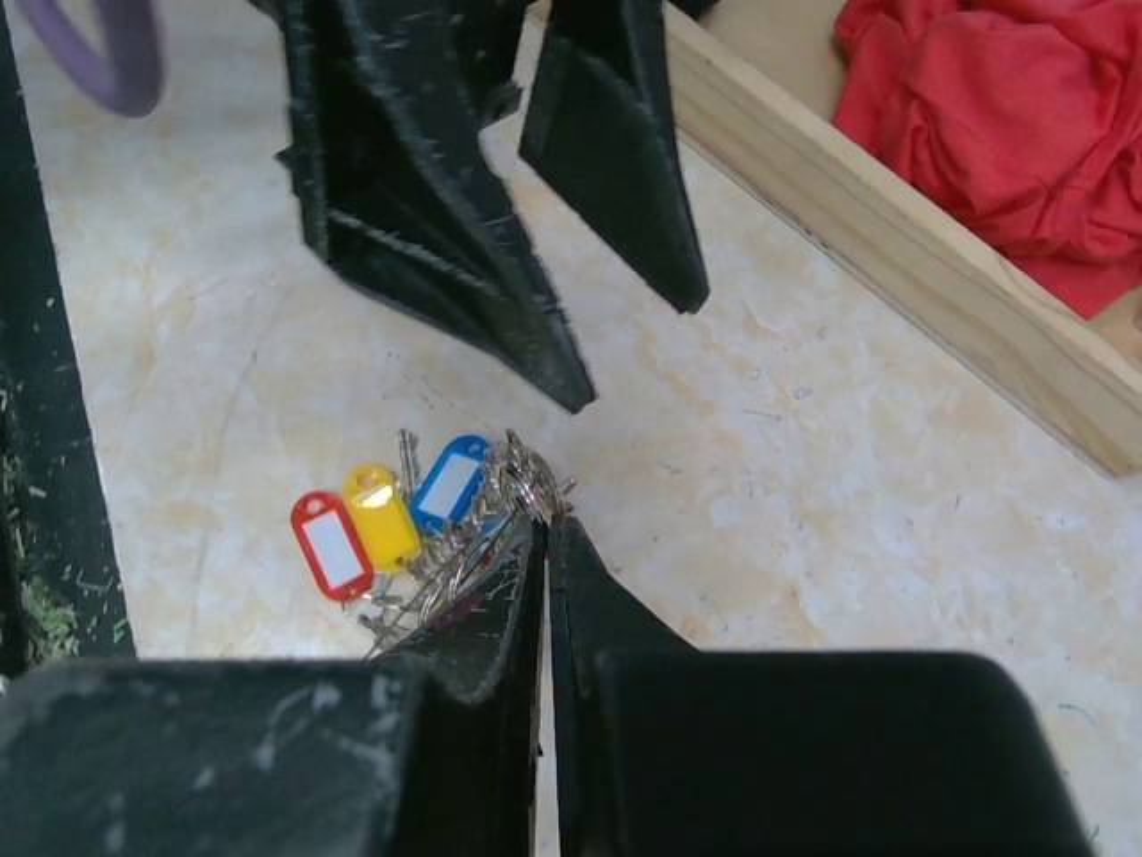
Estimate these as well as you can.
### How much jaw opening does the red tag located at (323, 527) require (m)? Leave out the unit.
0.022

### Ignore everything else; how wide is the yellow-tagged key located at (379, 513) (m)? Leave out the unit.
0.021

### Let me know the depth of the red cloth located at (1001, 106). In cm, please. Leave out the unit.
32.9

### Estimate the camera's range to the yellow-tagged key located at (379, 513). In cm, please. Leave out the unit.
28.9

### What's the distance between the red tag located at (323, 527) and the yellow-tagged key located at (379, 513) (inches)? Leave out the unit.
0.9

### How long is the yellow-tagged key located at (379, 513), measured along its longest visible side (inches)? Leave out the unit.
1.8

